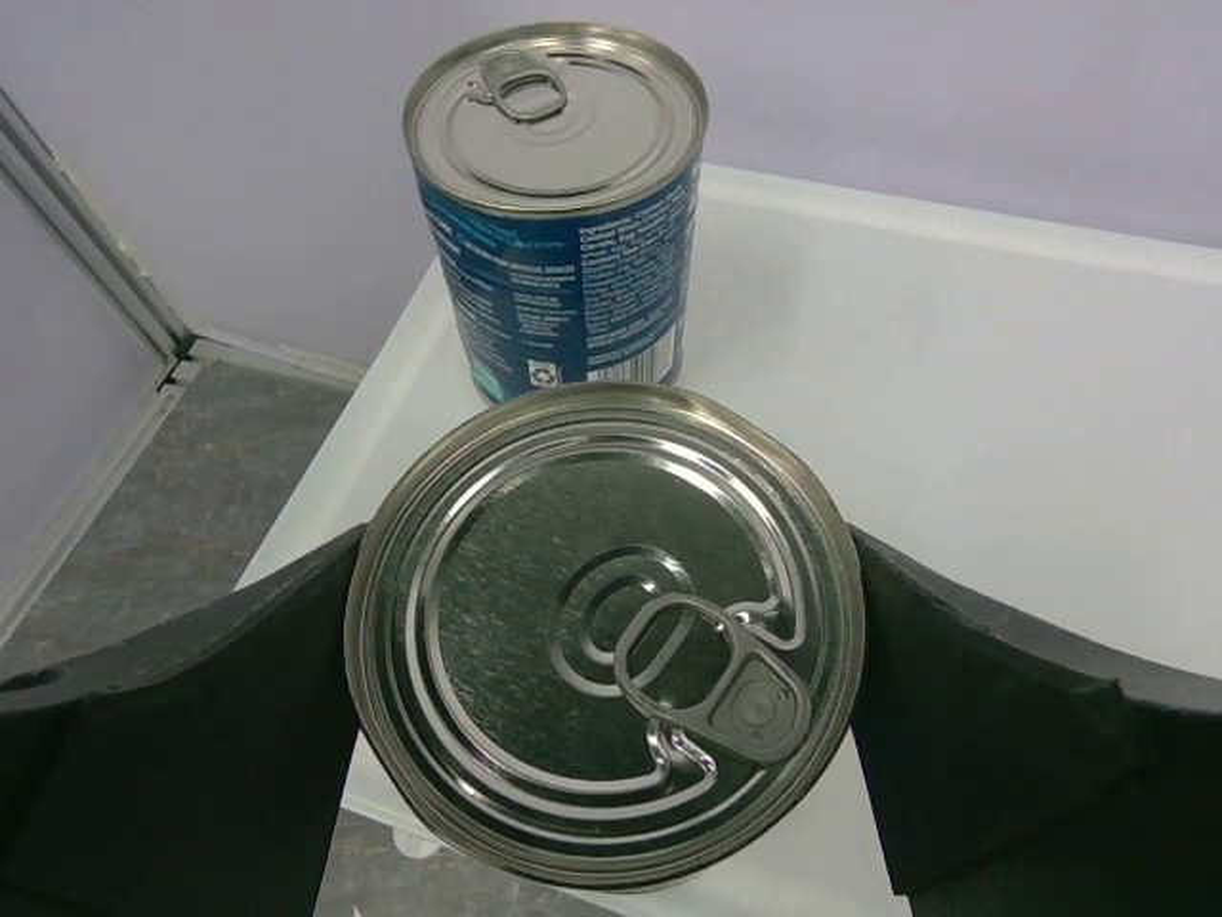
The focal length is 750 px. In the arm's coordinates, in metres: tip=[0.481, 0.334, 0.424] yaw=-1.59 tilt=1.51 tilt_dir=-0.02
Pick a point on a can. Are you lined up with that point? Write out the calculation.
Can: pixel (554, 134)
Going straight down, the gripper lands at: (601, 545)
Error right in the picture ≈ -0.012 m
Error up in the picture ≈ 0.125 m
Picture right, in the arm's axes = (cos(yaw), sin(yaw)) = (cos(-1.59), sin(-1.59)) = (-0.019, -1.000)
Picture up, in the arm's axes = (-sin(yaw), cos(yaw)) = (1.000, -0.019)
Move = error right × picture right + error up × picture up = -0.012 × (-0.019, -1.000) + 0.125 × (1.000, -0.019) = (0.125, 0.010) m
New position = tip + move = (0.481, 0.334) + (0.125, 0.010) = (0.606, 0.344) m
Distance to move = √(0.125² + 0.010²) = 0.125 m
Lined up (within 0.02 m)? 0.125 ≥ 0.02, so no
